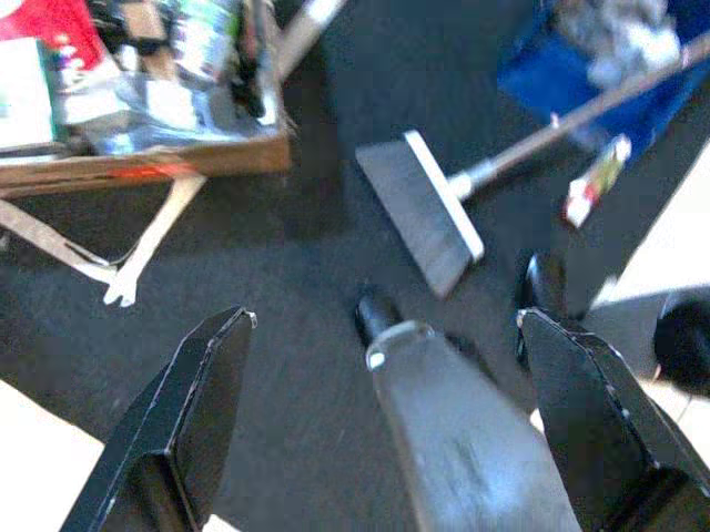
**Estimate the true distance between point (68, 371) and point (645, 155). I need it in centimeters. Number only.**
96.9

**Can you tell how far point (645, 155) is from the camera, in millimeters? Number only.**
740

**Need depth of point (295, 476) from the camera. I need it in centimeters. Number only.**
67.1

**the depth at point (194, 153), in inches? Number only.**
19.9

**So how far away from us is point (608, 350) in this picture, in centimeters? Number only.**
8.0

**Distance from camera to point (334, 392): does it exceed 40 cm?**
yes

